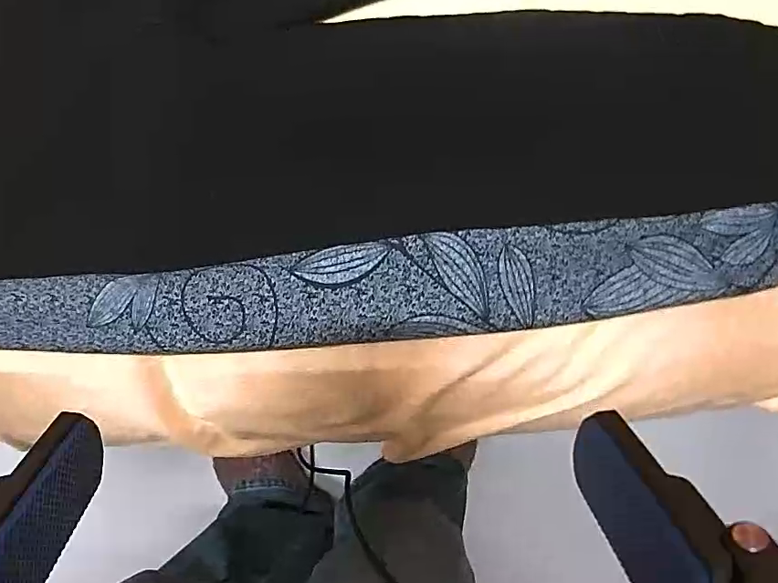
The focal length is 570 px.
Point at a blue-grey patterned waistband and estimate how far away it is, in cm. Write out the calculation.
Location: (474, 279)
Endpoints: (392, 239), (400, 338)
Size in the image = √((400 − 392)² + (338 − 239)²) = 99 px
True size ≈ 5.0 cm
Distance = focal length × true size / size in the image = 570 × 5.0 / 99 = 28.8 cm
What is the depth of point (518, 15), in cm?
29.1
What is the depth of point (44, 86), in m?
0.311
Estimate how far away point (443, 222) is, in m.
0.279
